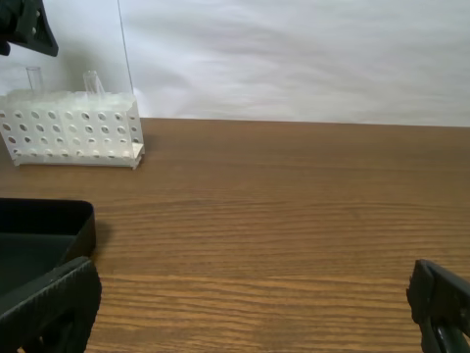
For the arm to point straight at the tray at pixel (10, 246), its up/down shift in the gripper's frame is 5.6 inches down.
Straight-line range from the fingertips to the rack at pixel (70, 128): 17.2 inches.
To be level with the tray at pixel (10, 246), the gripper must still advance 7.0 inches.
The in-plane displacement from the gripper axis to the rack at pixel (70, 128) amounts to 10.3 inches to the left and 2.9 inches down.
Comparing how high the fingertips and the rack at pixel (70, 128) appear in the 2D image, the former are lower.
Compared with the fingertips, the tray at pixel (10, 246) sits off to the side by 10.0 inches to the left.
